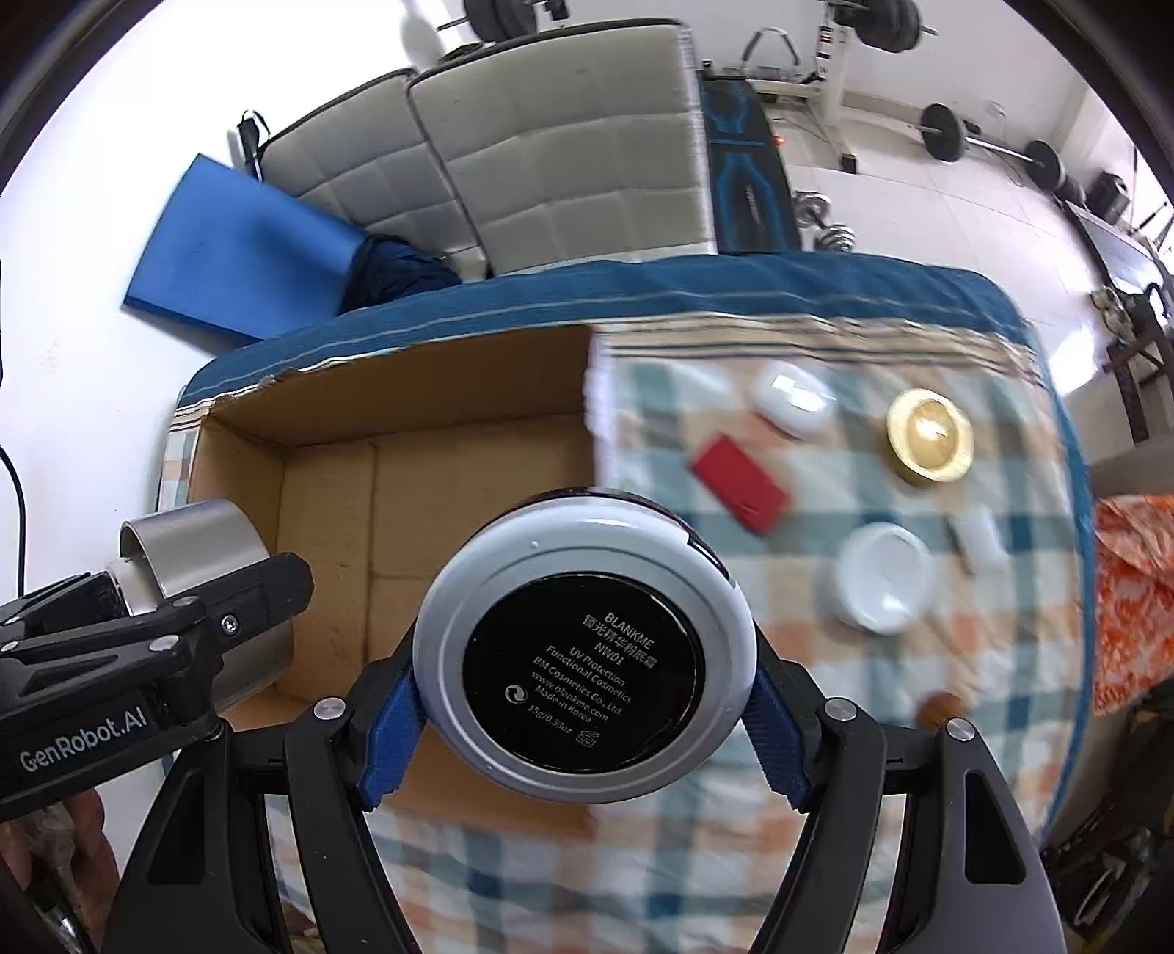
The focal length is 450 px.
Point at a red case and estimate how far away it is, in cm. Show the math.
Pixel: (742, 481)
Edges: (703, 447), (778, 522)
Apparent size = √((778 − 703)² + (522 − 447)²) = 106 px
Actual size ≈ 6.9 cm
Depth = focal length × actual size / apparent size = 450 × 6.9 / 106 = 29.3 cm
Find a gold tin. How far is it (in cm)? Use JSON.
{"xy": [929, 437], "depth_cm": 24.1}
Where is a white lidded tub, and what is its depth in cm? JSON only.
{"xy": [885, 580], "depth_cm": 21.9}
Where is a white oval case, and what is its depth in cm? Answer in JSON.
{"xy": [797, 397], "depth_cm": 26.8}
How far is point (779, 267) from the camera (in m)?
0.296
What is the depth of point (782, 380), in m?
0.272
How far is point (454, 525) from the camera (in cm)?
31.4
